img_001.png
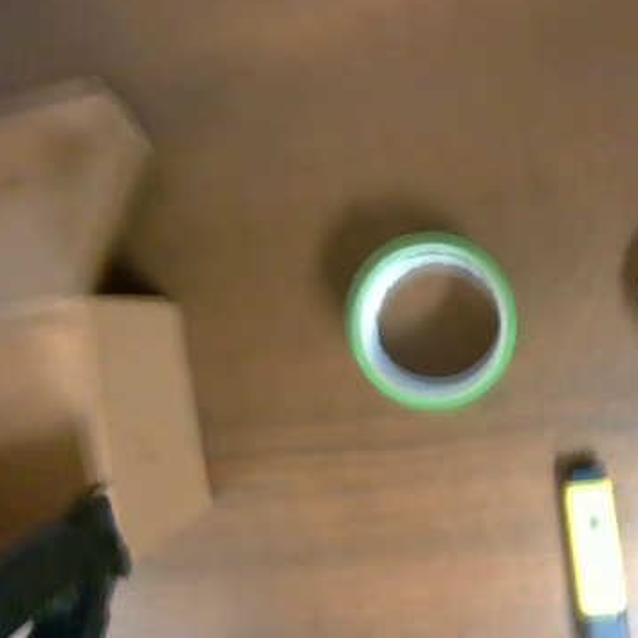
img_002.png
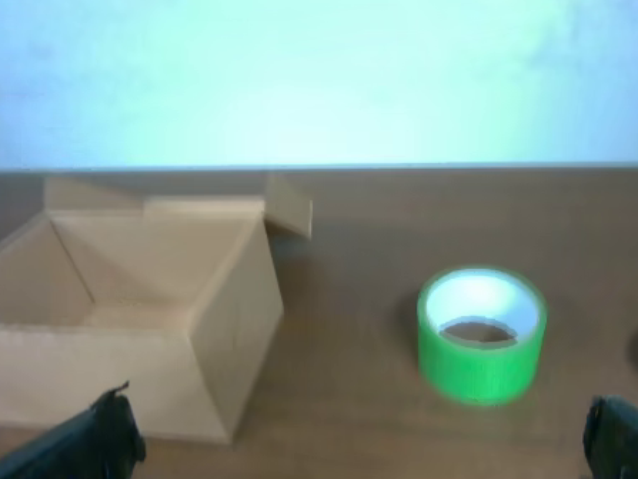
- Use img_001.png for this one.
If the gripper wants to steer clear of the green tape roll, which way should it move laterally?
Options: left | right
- left
